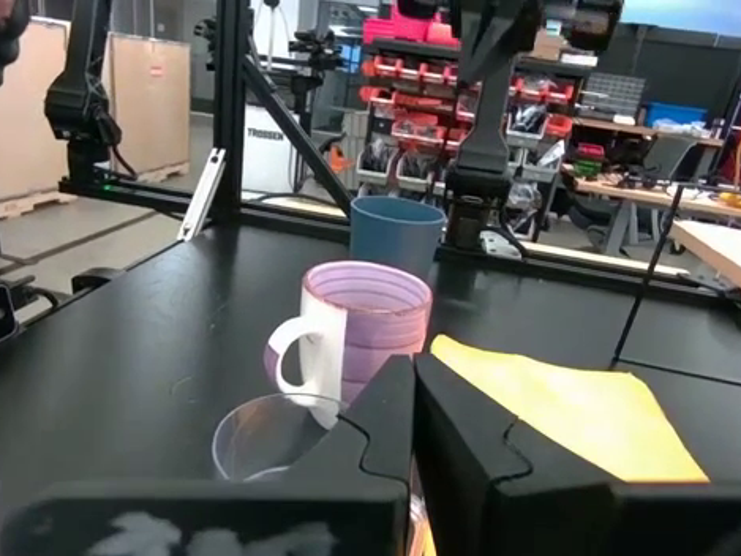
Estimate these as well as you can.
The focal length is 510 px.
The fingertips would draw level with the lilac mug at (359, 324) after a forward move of 18.3 cm.
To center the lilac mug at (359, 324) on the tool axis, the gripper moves 1.1 cm left and 7.2 cm down.
